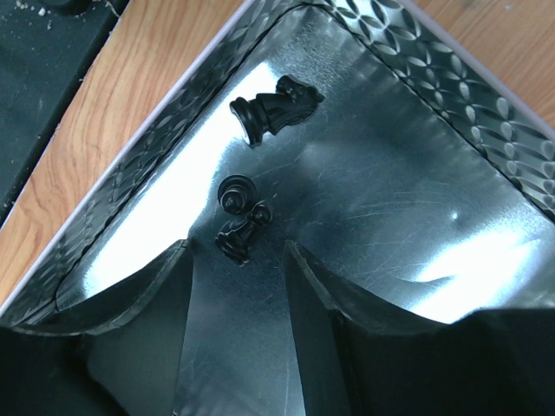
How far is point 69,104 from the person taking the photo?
0.149m

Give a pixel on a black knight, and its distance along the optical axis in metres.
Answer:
(277, 108), 0.135 metres

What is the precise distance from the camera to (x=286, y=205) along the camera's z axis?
0.151 metres

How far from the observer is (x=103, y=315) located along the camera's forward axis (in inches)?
2.84

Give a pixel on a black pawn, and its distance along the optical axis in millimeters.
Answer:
[235, 191], 145 millimeters

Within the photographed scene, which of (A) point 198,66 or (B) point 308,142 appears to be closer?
(A) point 198,66

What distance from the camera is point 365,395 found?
0.208ft

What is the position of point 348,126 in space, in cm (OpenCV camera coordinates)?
(2.7, -3.1, 14.6)

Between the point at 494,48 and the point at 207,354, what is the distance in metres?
0.168

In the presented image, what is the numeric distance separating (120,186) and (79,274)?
0.056 meters

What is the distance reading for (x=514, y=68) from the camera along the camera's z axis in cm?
14.5

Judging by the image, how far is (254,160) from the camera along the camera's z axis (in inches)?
5.83

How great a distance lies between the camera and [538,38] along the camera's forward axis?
0.468 ft

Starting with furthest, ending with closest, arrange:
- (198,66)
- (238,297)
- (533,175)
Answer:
(238,297) → (533,175) → (198,66)

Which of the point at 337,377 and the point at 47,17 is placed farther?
the point at 47,17

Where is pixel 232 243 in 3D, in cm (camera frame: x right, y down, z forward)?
(-1.8, 1.4, 14.9)

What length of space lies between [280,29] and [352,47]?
2.7 cm

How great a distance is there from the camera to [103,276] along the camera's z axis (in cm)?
15.7

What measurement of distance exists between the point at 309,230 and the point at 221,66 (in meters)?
0.071
